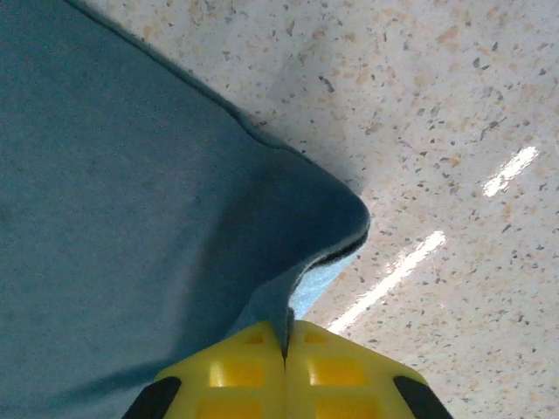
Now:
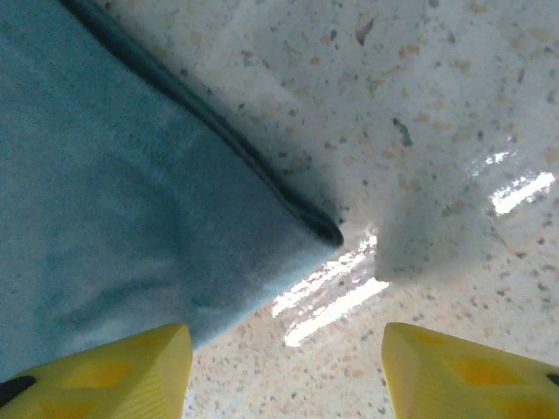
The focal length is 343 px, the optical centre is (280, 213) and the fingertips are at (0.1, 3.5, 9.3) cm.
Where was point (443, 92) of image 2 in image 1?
[343, 54]
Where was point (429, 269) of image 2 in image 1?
[368, 175]
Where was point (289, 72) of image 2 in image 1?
[252, 59]
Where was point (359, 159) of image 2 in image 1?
[304, 106]
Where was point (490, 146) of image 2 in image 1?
[381, 82]
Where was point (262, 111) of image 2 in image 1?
[240, 86]
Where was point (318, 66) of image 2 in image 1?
[268, 53]
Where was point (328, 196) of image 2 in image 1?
[291, 135]
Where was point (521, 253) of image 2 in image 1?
[423, 152]
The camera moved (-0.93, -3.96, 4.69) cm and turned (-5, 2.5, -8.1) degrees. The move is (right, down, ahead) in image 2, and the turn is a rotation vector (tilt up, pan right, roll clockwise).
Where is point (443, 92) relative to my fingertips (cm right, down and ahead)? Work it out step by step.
In image 1: (343, 54)
Lens distortion: small
Without the rotation = (343, 54) rotated by (5, -2.5, 8.1) degrees = (355, 28)
Parallax in x = 355 - 443 = -88 px
Pixels from centre = 355 - 280 = 75 px
Depth = (focal length * move right - pixels from centre * move ahead) / parallax = (343 * (-0.93) - 75 * 4.69) / (-88) = (-318.99 - 351.75) / (-88) = -670.74 / (-88) = 7.6 cm
Right of the camera = (x - centre x) * depth / focal length = (443 - 280) * 7.6 / 343 = 3.6 cm
Down from the camera = (y - centre y) * depth / focal length = (92 - 213) * 7.6 / 343 = -2.7 cm
From the fingertips = (right, down, depth) - fingertips = (3.6, -2.7, 7.6) - (0.1, 3.5, 9.3) = (3.5, -6.2, -1.7) cm
Between the fingers? no
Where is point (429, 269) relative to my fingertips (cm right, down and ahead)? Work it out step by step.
In image 1: (368, 175)
Lens distortion: small
Without the rotation = (368, 175) rotated by (5, -2.5, 8.1) degrees = (360, 157)
Parallax in y = 157 - 269 = -112 px
Pixels from centre = 157 - 213 = -56 px
Depth = (focal length * move down - pixels from centre * move ahead) / parallax = (343 * (-3.96) - (-56) * 4.69) / (-112) = (-1358.28 - (-262.64)) / (-112) = -1095.64 / (-112) = 9.8 cm
Right of the camera = (x - centre x) * depth / focal length = (429 - 280) * 9.8 / 343 = 4.3 cm
Down from the camera = (y - centre y) * depth / focal length = (269 - 213) * 9.8 / 343 = 1.6 cm
From the fingertips = (right, down, depth) - fingertips = (4.3, 1.6, 9.8) - (0.1, 3.5, 9.3) = (4.2, -1.9, 0.5) cm
Between the fingers? maybe
